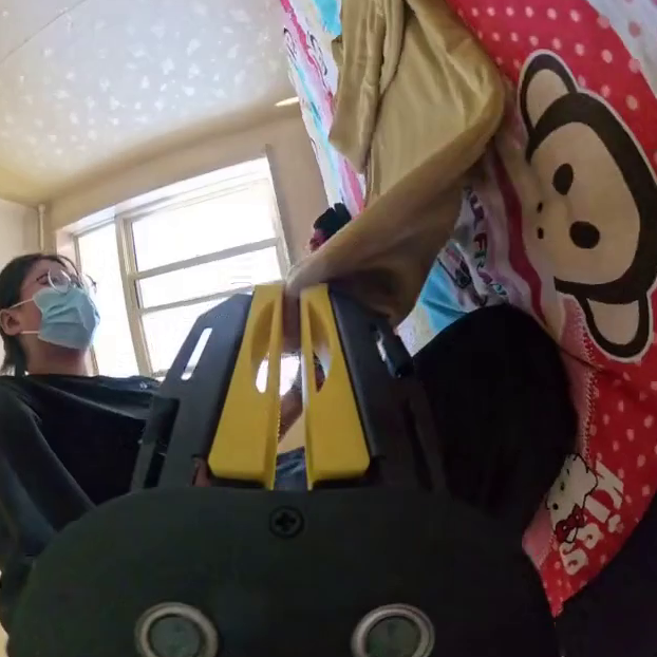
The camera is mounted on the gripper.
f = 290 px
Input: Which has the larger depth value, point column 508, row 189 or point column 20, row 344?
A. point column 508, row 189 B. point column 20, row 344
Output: B
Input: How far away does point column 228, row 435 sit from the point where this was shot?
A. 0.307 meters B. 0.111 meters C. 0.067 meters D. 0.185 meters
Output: C
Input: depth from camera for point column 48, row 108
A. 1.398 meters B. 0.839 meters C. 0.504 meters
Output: B
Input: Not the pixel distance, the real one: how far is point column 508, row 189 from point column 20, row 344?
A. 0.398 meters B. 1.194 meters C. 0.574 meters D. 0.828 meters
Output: D
